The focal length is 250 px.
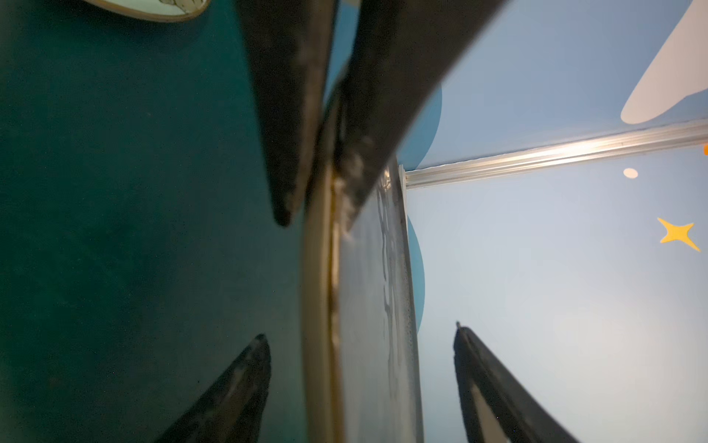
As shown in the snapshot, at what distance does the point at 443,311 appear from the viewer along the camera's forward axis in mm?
494

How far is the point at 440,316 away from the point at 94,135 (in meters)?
0.531

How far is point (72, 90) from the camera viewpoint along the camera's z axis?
0.131 metres

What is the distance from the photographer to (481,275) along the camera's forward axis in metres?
0.498

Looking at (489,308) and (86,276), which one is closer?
(86,276)

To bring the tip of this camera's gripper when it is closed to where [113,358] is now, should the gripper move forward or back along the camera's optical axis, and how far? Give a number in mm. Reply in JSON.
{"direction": "forward", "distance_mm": 39}

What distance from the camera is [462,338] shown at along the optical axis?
0.274ft

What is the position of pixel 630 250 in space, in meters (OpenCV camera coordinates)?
(0.478, 0.077, 0.432)

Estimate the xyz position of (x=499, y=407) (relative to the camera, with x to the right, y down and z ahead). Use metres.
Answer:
(0.035, 0.047, 0.061)

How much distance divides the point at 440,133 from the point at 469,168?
0.407 feet

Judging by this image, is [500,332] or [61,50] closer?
[61,50]

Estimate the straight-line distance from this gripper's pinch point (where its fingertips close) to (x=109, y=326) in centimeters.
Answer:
13.6

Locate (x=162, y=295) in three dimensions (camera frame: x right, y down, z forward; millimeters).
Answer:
(-123, 55, 158)

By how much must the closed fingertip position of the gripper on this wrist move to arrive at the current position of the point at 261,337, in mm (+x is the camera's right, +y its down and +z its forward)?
(-80, 58, 121)

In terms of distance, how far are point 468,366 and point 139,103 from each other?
221mm

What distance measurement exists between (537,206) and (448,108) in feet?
0.892

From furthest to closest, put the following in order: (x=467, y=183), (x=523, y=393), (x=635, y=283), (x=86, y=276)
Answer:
(x=467, y=183) → (x=635, y=283) → (x=86, y=276) → (x=523, y=393)

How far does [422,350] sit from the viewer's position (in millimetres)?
475

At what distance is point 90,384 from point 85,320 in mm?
29

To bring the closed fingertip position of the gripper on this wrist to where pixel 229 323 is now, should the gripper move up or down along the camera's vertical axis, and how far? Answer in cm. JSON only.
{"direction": "down", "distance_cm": 4.1}

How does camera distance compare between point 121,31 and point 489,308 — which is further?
point 489,308

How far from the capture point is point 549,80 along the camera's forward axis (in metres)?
0.406

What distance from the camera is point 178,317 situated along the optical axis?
0.543 feet

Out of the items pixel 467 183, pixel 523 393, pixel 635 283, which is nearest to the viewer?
pixel 523 393

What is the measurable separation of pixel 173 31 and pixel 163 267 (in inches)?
6.41

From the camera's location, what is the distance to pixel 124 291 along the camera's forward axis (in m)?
0.141

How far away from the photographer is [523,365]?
416 mm
